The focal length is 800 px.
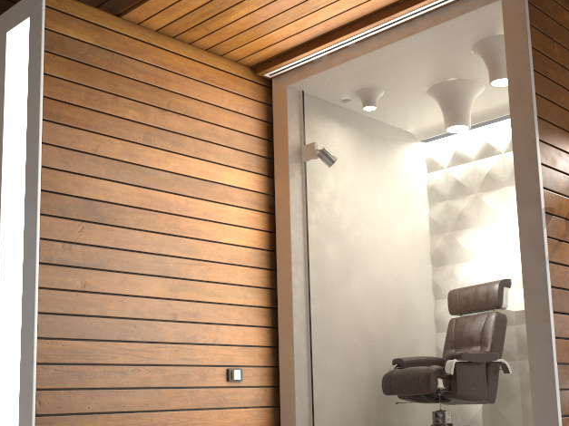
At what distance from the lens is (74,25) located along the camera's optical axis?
15.8ft

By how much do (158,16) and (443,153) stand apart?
110 inches

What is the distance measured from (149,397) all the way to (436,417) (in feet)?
6.63

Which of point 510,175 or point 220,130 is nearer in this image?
point 220,130

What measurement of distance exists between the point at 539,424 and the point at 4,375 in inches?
113

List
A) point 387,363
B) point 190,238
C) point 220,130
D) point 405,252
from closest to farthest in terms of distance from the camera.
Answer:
1. point 190,238
2. point 220,130
3. point 387,363
4. point 405,252

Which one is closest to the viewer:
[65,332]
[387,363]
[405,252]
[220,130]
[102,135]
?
[65,332]

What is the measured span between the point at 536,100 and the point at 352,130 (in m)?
2.03

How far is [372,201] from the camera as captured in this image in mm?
6232

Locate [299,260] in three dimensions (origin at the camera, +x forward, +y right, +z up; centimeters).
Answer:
(552, 10, -33)

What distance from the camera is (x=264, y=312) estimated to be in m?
5.45

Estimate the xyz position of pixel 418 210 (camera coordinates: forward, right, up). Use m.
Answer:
(6.66, 1.12, 0.02)

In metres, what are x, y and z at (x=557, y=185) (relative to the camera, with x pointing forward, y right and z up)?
(4.37, 1.51, 0.15)

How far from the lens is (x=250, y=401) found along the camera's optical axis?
5219 millimetres

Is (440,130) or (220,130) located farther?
(440,130)

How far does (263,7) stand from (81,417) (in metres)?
2.61

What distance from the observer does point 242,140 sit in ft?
18.4

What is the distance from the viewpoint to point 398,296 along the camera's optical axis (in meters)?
6.25

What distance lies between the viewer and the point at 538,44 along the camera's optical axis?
4.50m

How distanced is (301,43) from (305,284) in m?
1.62

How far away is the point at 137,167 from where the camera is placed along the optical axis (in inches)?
195

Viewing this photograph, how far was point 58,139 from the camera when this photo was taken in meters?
4.60

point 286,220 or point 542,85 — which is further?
point 286,220
